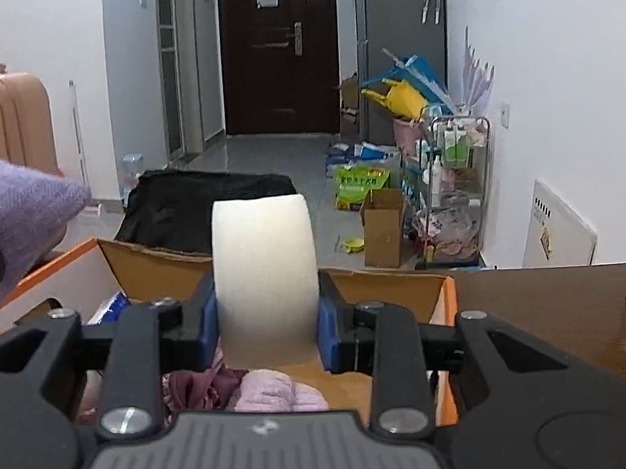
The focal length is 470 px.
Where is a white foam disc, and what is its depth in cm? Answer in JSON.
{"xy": [263, 272], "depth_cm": 12.0}
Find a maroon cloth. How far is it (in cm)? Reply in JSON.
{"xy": [197, 388], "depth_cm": 25.4}
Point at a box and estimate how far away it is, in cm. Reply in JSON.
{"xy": [393, 289], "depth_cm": 34.4}
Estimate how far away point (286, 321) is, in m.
0.117
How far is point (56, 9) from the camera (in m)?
2.490
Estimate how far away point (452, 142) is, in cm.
172.0
